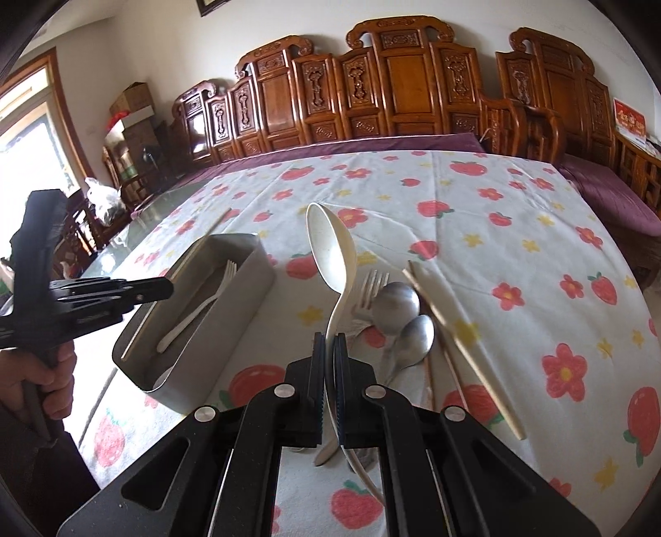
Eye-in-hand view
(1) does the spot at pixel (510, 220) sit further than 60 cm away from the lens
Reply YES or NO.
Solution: NO
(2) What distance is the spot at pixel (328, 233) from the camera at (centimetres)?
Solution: Approx. 15.1 cm
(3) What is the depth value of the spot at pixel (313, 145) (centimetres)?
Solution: Approx. 116.8 cm
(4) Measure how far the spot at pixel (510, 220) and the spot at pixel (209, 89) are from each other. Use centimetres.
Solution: Approx. 182.7 cm
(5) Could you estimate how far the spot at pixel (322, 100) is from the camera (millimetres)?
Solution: Approx. 1071 mm
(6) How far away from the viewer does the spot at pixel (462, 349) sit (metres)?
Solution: Approx. 0.185 m
